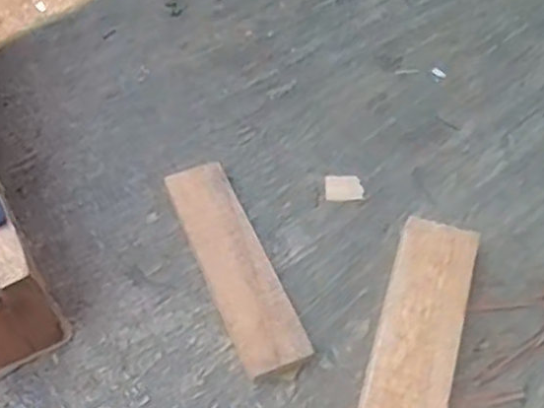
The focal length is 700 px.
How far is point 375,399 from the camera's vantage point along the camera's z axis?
0.537m

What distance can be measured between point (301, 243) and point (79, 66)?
300mm

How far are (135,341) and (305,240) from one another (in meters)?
0.174

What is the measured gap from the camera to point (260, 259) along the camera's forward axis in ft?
1.984

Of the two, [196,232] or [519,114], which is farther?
[519,114]

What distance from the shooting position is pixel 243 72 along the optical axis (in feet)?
2.396

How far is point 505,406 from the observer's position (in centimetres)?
56.9

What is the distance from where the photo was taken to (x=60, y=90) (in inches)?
27.77

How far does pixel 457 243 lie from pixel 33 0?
51.8cm

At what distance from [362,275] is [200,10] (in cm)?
34.7

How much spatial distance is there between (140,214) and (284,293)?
0.156m

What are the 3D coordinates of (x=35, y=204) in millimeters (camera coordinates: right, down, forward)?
(-218, 0, 639)

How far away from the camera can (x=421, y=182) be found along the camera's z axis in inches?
26.17

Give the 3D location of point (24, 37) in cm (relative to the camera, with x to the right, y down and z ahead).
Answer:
(-26.7, -17.9, 74.6)

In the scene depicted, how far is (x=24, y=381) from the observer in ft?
1.837

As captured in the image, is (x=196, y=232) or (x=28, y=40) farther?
(x=28, y=40)

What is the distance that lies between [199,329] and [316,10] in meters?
0.378

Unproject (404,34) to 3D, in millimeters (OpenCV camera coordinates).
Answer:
(141, -180, 753)

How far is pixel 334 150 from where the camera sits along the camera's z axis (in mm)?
684

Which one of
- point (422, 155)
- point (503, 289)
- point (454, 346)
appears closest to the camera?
point (454, 346)

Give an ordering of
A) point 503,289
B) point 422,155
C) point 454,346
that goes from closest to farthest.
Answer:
1. point 454,346
2. point 503,289
3. point 422,155

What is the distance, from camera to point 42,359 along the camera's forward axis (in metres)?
0.570

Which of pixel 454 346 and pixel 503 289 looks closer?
pixel 454 346
